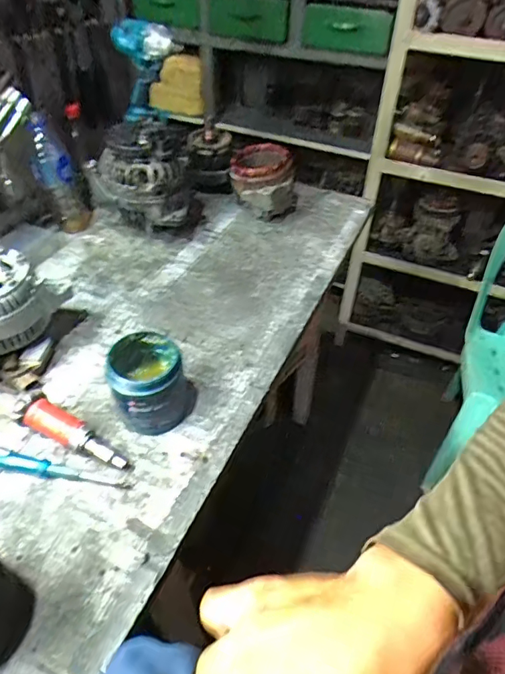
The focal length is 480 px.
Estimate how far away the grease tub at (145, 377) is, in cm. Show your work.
Opposite edges: (130, 333), (168, 432)
Physical size ≈ 13.3 cm
Apparent size = sqrt((168 - 130)^2 + (432 - 333)^2) = 106 px
Depth = focal length * physical size / apparent size = 480 * 13.3 / 106 = 60.2 cm
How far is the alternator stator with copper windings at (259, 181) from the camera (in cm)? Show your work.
Opposite edges: (266, 142), (266, 220)
Physical size ≈ 15.5 cm
Apparent size = 220 - 142 = 78 px
Depth = focal length * physical size / apparent size = 480 * 15.5 / 78 = 95.4 cm
